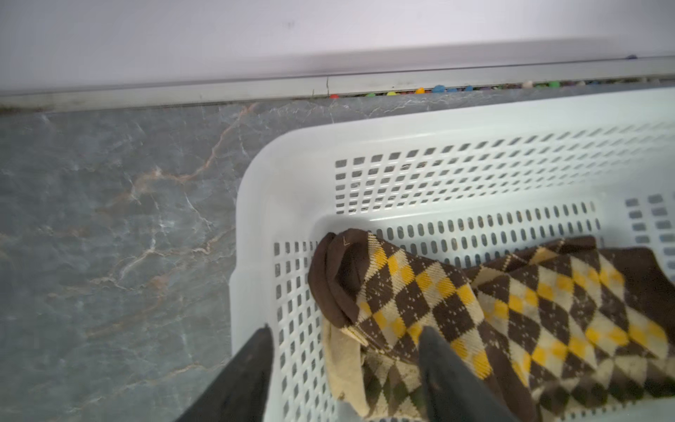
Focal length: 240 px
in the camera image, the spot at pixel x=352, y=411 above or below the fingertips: below
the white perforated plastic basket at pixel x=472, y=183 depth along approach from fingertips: 11.4 centimetres
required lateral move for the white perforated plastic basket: right
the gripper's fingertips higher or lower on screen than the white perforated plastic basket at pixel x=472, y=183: lower
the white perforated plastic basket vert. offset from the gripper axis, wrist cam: 1.9 centimetres up
